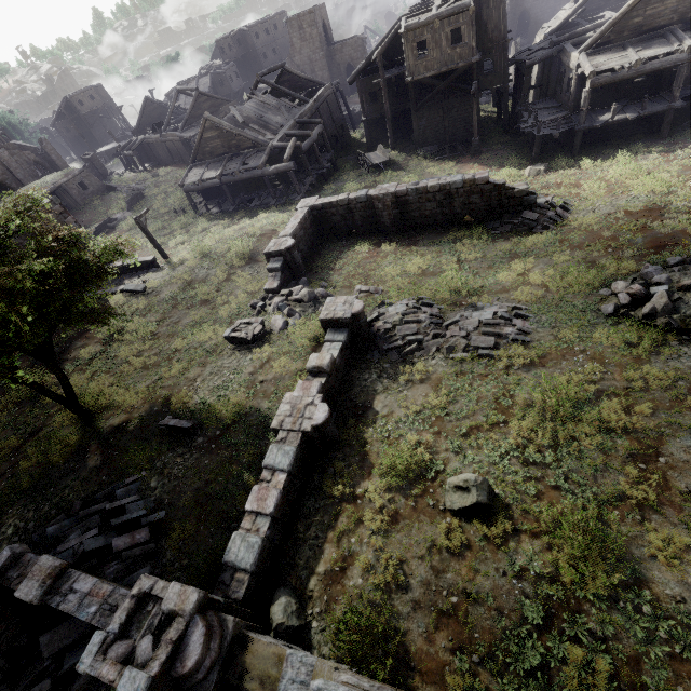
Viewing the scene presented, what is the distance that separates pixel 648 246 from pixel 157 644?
18.5m

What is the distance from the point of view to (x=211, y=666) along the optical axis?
5426 mm

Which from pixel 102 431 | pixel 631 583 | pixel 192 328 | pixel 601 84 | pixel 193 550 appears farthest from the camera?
pixel 601 84

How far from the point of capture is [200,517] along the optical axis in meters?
9.93

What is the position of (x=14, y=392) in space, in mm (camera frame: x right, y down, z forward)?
(-15325, 2175, 16000)

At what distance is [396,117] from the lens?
119 ft

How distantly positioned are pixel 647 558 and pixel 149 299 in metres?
22.6

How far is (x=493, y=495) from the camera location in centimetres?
774

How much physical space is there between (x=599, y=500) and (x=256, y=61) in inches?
3329

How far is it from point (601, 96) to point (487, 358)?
75.8ft

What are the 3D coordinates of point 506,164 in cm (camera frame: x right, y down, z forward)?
(1141, -1278, 2442)

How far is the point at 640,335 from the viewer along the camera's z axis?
9.80 meters

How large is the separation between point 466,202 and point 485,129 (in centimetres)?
1906

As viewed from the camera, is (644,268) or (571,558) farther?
(644,268)

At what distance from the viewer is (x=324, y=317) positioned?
1288 cm

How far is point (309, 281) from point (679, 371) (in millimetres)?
14829

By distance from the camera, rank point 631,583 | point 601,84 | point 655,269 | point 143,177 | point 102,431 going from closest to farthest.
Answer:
1. point 631,583
2. point 655,269
3. point 102,431
4. point 601,84
5. point 143,177

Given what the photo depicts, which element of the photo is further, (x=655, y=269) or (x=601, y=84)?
(x=601, y=84)

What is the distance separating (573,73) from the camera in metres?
21.8

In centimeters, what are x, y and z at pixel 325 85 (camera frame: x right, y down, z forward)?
(-202, -2628, 3497)

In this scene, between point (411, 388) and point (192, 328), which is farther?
point (192, 328)

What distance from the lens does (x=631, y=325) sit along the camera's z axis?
10422mm

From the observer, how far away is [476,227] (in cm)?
1897
